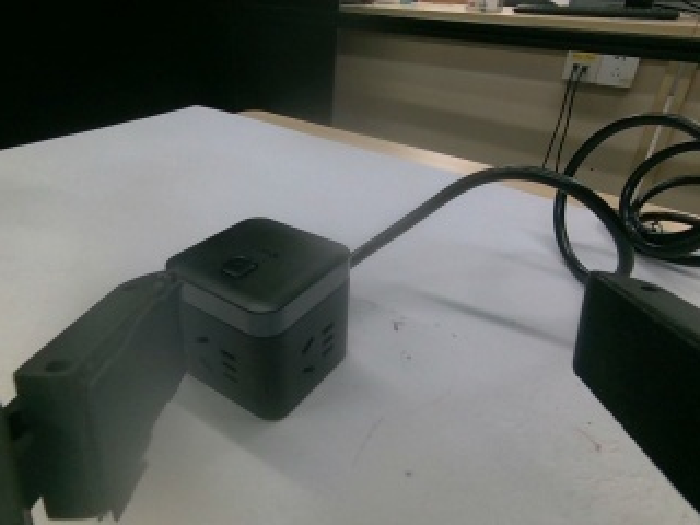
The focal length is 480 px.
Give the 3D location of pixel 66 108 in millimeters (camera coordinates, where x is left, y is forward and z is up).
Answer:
(490, 803, 267)

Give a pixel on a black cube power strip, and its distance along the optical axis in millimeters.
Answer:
(259, 313), 167 millimeters

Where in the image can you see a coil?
(657, 202)

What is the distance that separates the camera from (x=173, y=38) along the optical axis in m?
0.942

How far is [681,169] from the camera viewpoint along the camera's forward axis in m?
1.228

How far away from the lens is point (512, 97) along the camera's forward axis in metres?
1.404

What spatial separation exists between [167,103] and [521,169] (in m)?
0.922

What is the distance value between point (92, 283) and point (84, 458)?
0.797 ft

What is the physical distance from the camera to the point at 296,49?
1285mm

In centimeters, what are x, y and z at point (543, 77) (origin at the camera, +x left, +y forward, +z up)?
(-54.0, 133.7, 51.6)

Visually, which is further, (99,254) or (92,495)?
(99,254)

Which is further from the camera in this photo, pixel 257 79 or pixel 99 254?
pixel 257 79

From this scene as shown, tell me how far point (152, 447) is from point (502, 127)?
4.798 feet

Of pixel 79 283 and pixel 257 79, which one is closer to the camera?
pixel 79 283

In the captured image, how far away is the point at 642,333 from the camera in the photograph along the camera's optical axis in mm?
79

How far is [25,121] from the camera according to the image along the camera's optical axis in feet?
2.464

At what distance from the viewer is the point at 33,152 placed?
18.48 inches

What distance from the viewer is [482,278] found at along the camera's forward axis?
29.1 cm

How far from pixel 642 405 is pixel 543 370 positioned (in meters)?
0.155
